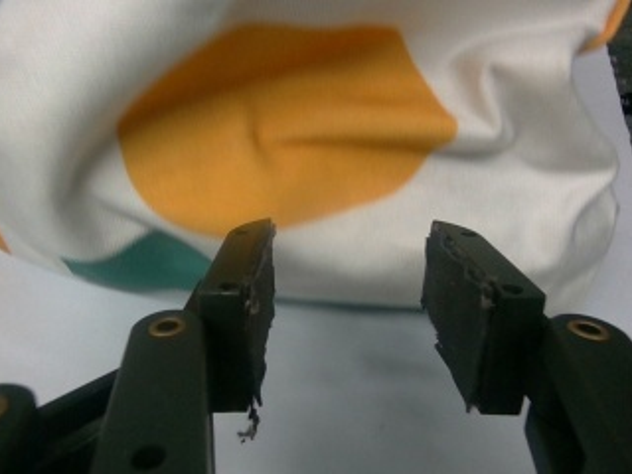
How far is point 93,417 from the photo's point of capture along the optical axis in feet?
0.215

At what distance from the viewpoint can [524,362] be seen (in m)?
0.076

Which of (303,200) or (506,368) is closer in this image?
(506,368)

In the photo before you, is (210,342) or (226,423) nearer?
(210,342)

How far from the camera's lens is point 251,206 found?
127 millimetres

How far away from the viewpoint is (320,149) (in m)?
0.135

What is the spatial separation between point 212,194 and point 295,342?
0.070m

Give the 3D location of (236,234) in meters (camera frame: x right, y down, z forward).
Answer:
(-0.018, -0.001, 0.097)

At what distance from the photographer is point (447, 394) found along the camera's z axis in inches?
6.09

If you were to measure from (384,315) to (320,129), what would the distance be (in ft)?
0.264

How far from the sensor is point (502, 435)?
14.6cm

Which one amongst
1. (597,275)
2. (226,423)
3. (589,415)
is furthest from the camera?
(597,275)

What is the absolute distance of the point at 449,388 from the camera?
0.156 metres

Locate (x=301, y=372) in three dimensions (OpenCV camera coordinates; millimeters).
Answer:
(-6, 51, 162)

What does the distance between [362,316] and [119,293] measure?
104 millimetres

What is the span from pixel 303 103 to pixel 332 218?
37mm

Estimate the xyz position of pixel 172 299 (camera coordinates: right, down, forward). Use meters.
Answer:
(-0.060, 0.026, 0.179)

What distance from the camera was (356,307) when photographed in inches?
6.91

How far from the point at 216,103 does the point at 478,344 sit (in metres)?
0.099

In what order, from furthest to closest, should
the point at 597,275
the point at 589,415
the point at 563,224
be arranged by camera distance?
the point at 597,275
the point at 563,224
the point at 589,415

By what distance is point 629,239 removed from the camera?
0.597 feet

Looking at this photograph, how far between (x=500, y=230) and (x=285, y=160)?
0.223 ft

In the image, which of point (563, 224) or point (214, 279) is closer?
point (214, 279)
